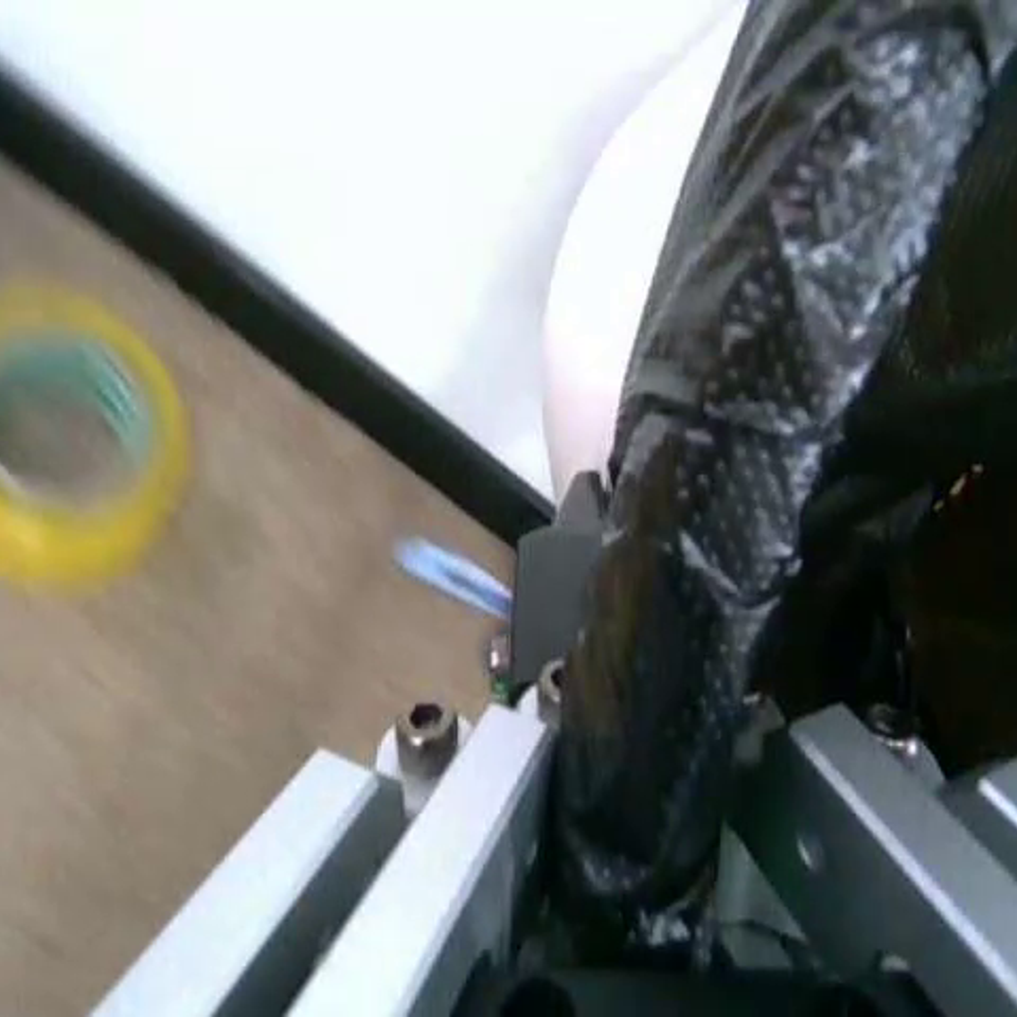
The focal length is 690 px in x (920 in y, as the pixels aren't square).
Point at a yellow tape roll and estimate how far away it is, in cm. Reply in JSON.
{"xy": [26, 534], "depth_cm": 34.6}
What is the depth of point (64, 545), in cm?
35.5
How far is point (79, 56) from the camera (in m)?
0.404
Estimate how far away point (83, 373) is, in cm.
39.9
